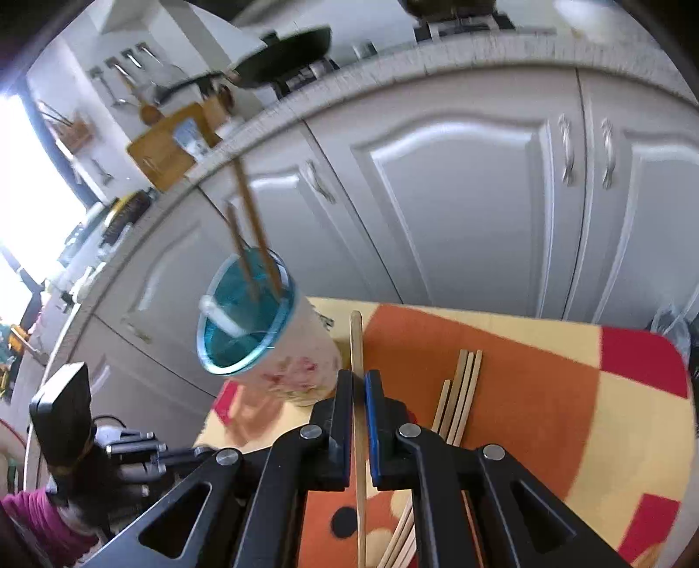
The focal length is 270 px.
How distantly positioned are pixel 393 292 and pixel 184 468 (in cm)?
65.2

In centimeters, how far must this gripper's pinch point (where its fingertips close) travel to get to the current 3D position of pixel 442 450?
6.5

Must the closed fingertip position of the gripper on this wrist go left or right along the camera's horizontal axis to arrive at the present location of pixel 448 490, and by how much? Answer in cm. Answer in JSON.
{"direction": "right", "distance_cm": 2.3}

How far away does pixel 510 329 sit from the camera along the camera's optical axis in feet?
0.768

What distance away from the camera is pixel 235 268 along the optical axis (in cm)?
26.6

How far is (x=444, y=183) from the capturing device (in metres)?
0.392

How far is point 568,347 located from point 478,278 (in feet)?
1.229

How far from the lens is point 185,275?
0.658m

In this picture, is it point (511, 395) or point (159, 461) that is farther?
point (511, 395)

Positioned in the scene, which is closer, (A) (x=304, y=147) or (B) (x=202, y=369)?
(A) (x=304, y=147)

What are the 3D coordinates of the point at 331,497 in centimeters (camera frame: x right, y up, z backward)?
(-2.0, -17.8, -21.1)

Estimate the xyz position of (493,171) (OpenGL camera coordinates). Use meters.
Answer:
(0.218, 0.213, -0.333)

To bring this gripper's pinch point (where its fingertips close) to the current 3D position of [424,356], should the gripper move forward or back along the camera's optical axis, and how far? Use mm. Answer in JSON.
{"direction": "forward", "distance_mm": 133}

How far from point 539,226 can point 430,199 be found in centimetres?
20.2

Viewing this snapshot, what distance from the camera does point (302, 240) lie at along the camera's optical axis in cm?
68.6

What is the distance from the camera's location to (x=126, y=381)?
20.38 inches

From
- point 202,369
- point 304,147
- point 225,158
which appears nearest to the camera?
point 304,147

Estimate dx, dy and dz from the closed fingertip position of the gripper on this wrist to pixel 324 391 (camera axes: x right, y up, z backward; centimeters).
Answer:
(-3.0, -5.1, -15.1)

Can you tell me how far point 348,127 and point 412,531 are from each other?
524mm

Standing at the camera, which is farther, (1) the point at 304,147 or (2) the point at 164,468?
(1) the point at 304,147

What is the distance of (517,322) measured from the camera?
234 mm

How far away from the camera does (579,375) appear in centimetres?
17.2

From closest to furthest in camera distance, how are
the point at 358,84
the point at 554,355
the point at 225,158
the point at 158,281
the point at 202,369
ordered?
the point at 554,355 → the point at 358,84 → the point at 225,158 → the point at 158,281 → the point at 202,369

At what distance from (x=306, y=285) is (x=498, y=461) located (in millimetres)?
871

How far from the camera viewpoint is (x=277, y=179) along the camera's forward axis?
527mm

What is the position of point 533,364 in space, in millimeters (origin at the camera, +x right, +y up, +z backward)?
(166, -50, -203)

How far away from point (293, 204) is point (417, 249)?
0.299 meters
